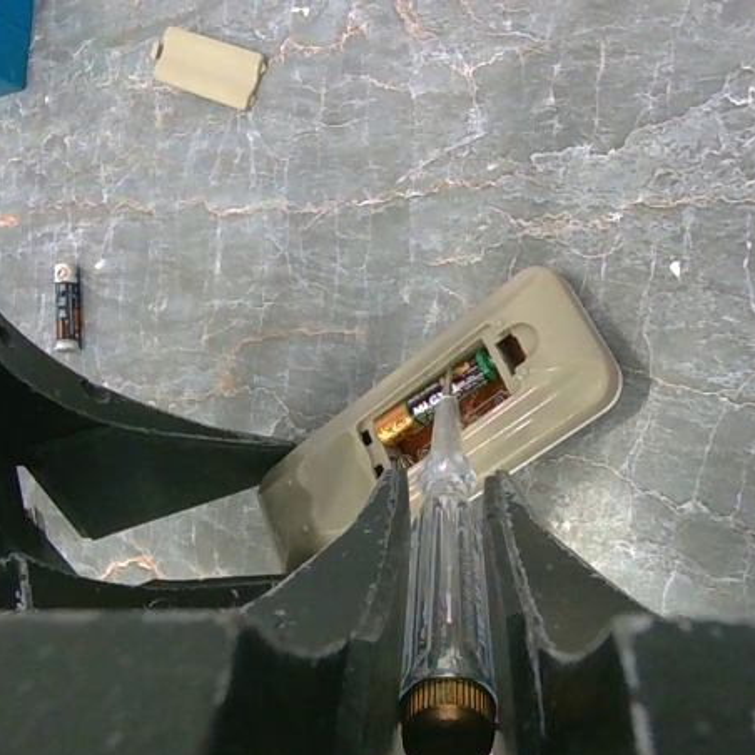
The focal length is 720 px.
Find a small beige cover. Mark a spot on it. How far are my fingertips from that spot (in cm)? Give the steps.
Where the fingertips would meet: pixel (451, 484), depth ≈ 15.0 cm
Small beige cover: pixel (204, 65), depth ≈ 30.4 cm
Ahead = object depth − fingertip depth = 30.4 − 15.0 = 15.4 cm
Right of the fingertips ≈ -10.6 cm
Down from the fingertips ≈ -16.0 cm
Straight-line distance = √(ahead² + right² + down²) = √(15.4² + (-10.6)² + (-16.0)²) = 24.6 cm
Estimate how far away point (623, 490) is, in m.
0.210
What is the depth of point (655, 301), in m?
0.209
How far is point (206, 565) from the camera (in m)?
0.291
